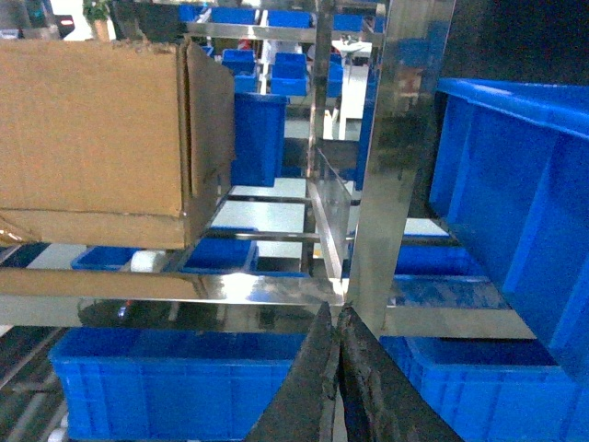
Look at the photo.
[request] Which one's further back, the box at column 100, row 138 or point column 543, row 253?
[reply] The box at column 100, row 138.
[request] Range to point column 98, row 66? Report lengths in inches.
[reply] 12 in.
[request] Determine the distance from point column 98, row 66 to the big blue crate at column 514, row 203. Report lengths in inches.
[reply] 15 in.
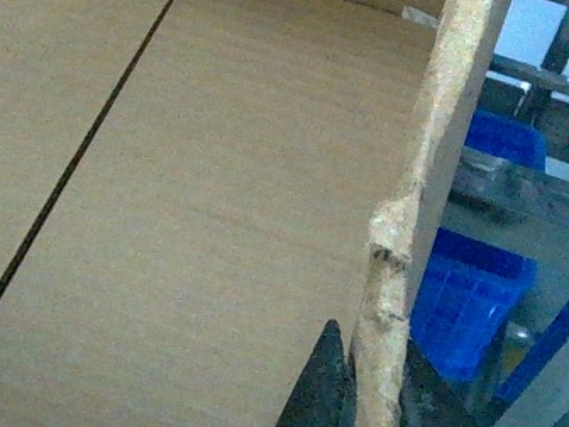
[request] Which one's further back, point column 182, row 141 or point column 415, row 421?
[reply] Point column 182, row 141.
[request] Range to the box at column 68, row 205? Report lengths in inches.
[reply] 11 in.
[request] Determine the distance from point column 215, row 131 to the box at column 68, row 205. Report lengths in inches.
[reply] 3 in.
